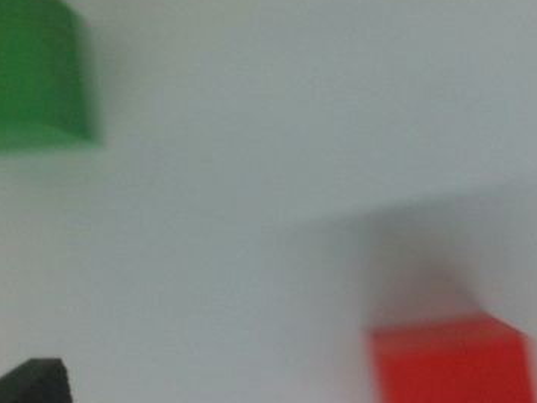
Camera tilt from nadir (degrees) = 6
